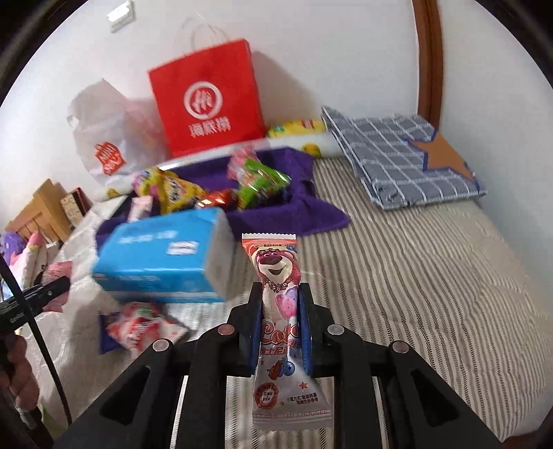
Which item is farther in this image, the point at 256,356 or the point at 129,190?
the point at 129,190

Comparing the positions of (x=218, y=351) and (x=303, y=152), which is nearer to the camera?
(x=218, y=351)

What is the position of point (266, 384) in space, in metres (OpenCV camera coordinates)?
(-0.006, 0.066, 0.077)

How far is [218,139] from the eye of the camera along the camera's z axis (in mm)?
423

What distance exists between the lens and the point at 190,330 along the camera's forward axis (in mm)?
170

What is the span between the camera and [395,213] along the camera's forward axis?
0.841 feet

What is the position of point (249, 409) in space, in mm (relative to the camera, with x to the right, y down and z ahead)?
(-23, 129, 117)

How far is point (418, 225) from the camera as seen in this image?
0.774 ft

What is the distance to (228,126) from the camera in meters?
0.40

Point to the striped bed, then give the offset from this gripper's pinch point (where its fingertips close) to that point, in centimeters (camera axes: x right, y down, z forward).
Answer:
(432,276), offset (15.7, 0.7, 5.0)

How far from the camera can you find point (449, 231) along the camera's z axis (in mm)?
220

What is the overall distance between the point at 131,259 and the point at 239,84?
0.37m

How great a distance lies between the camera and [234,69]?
0.32 meters

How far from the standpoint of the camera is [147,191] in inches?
12.26

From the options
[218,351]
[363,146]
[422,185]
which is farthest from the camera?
[363,146]

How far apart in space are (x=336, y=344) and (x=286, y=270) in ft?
0.18

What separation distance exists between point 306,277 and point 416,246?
135mm

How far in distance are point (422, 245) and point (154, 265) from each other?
28.1cm
